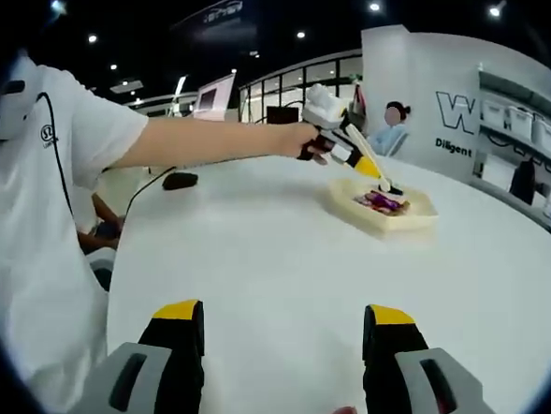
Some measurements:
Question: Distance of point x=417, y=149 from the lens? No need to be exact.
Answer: 1872 millimetres

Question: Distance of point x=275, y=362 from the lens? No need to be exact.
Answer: 105 millimetres

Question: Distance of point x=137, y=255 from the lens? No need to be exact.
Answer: 211 millimetres

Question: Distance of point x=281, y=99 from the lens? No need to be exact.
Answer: 4501 millimetres

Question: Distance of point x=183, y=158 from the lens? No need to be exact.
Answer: 305 millimetres

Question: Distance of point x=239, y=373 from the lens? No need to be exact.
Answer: 95 millimetres

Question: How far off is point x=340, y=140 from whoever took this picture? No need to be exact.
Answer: 324 millimetres

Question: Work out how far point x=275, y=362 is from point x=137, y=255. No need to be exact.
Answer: 218 millimetres

